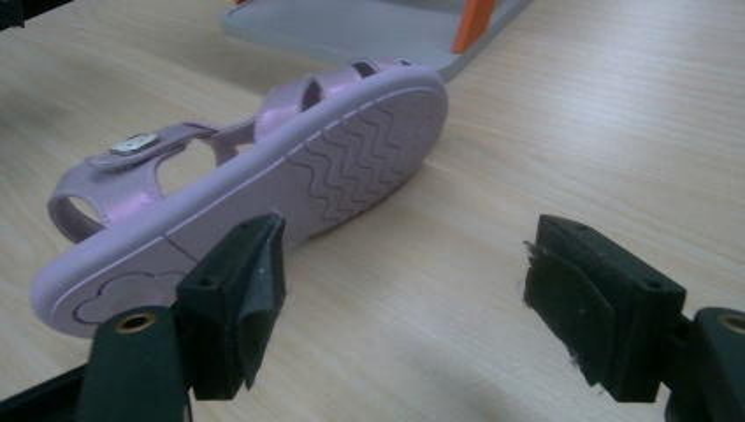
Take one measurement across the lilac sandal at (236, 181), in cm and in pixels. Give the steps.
Actual span ~ 15.9 cm
Edges: (39, 273), (442, 86)
Apparent span = sqrt((442 - 39)**2 + (273 - 86)**2) = 444 px
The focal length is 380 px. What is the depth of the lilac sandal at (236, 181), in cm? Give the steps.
Depth = focal length * actual span / apparent span = 380 * 15.9 / 444 = 13.6 cm
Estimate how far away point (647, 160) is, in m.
0.189
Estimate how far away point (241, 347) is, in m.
0.070
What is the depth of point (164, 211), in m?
0.125
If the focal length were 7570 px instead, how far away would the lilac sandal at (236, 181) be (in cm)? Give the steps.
Depth = focal length * actual span / apparent span = 7570 * 15.9 / 444 = 271.1 cm
